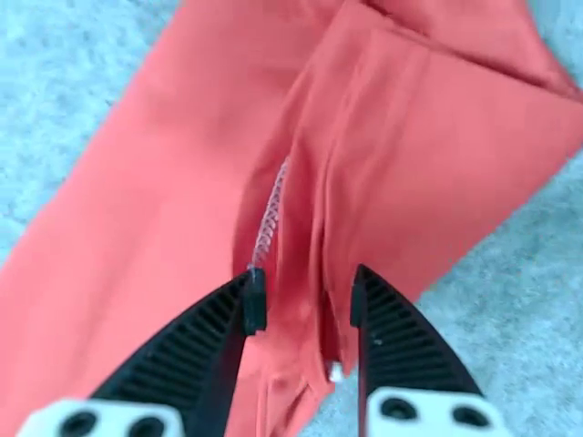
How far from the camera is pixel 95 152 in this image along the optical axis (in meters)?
0.16

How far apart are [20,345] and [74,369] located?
0.086 feet

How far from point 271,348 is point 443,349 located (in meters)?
0.08

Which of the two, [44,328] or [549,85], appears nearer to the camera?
[549,85]

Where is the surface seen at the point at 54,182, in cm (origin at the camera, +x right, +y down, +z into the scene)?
(-9.0, -1.2, 16.6)

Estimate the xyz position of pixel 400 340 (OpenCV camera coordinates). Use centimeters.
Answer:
(2.7, 2.9, 9.4)

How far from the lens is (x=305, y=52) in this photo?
13.6cm

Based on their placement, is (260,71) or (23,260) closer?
(260,71)

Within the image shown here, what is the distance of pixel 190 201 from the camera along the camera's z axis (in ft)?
0.50

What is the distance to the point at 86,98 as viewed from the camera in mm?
158

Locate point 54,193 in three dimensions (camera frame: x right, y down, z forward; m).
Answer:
(-0.090, -0.008, 0.166)

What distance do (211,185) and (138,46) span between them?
0.06 metres

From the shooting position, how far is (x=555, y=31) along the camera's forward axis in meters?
0.14

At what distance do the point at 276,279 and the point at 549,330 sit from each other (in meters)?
0.11

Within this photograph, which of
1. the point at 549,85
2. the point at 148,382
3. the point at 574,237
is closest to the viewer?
the point at 148,382

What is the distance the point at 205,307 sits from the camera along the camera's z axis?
0.359 feet

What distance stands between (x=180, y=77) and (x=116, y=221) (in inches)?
2.30

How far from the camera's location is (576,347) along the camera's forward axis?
0.16 m

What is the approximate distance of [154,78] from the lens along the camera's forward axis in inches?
5.69

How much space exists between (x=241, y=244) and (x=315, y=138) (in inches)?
1.82

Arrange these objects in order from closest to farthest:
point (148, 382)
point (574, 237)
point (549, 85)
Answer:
point (148, 382)
point (549, 85)
point (574, 237)

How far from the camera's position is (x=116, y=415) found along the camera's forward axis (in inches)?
2.79

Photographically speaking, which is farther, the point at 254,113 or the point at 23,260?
the point at 23,260
